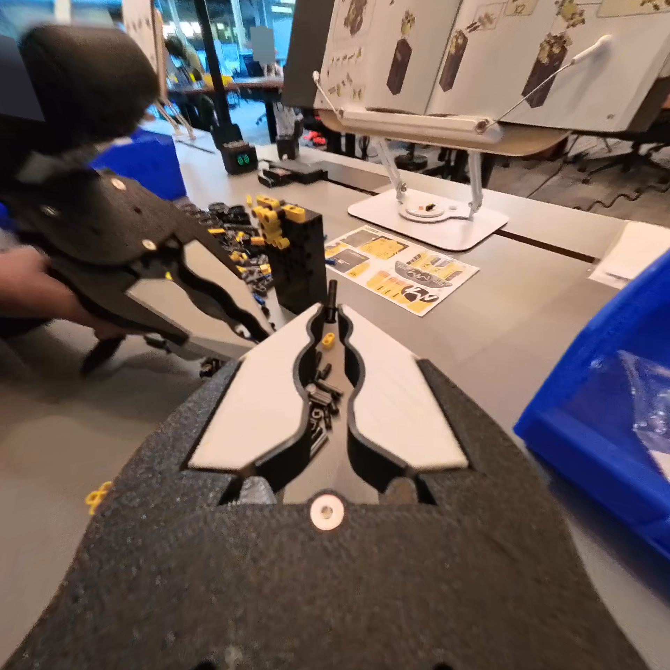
**Question:** Estimate the camera's range to the spot at pixel [261, 506]. Use inches.
**Answer:** 2.1in.

**Question:** How far is the spot at pixel [251, 300] located from the spot at pixel [20, 474] (inches)?
**Answer:** 7.6in.

**Question:** What's the camera depth reading for the spot at pixel [583, 553] (inches)?
**Answer:** 5.9in.

**Question:** Which is farther from the spot the photo was taken from, the spot at pixel [158, 443] or the spot at pixel [271, 221]?
**Answer:** The spot at pixel [271, 221].

